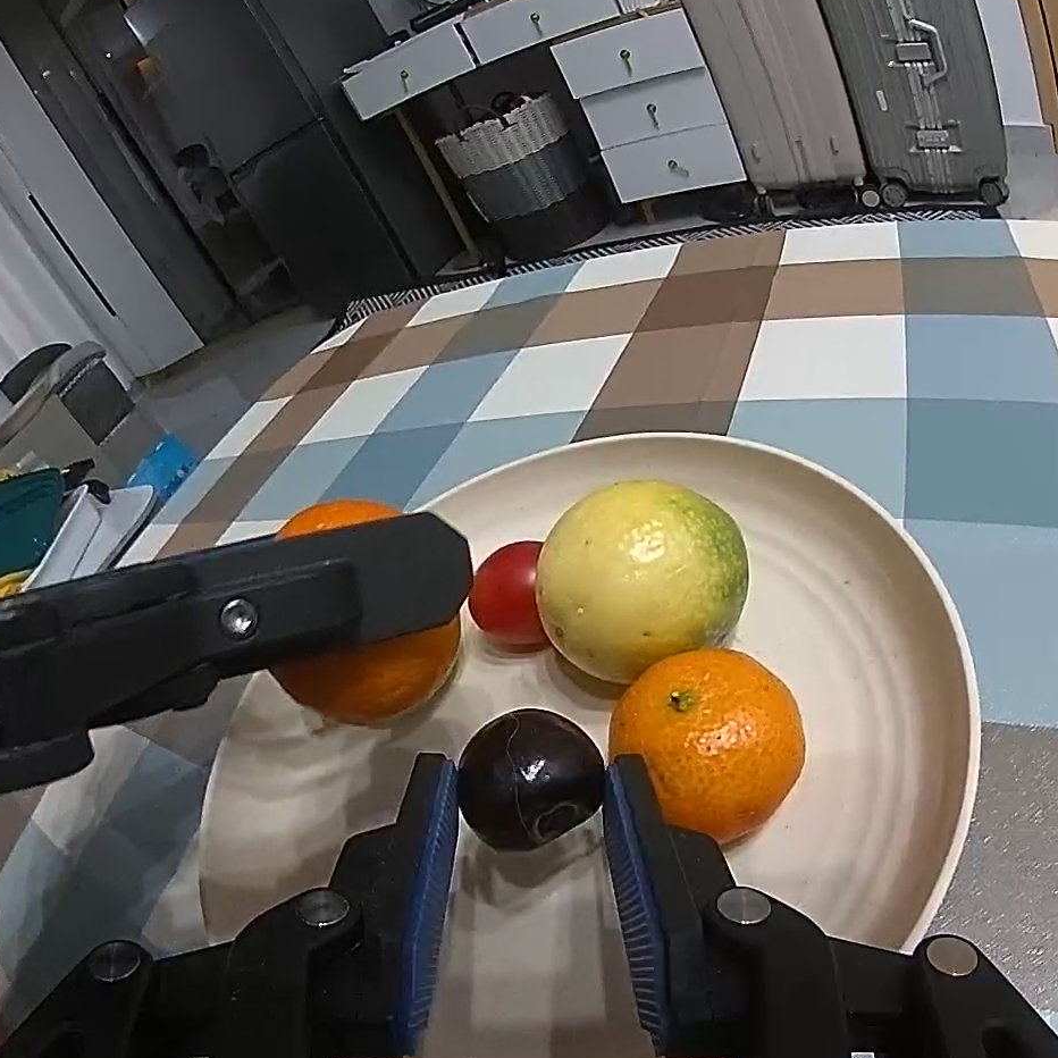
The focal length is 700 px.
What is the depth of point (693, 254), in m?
0.364
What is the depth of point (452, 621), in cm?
11.6
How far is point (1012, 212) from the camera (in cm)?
109.2
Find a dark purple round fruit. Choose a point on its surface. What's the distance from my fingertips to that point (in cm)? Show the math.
Where the fingertips would meet: pixel (535, 799), depth ≈ 12.9 cm
Dark purple round fruit: pixel (532, 779), depth ≈ 11.7 cm
Forward = object depth − fingertip depth = 11.7 − 12.9 = -1.2 cm
Right of the fingertips ≈ -0.1 cm
Down from the fingertips ≈ -0.7 cm
Distance = √(forward² + right² + down²) = √((-1.2)² + (-0.1)² + (-0.7)²) = 1.4 cm
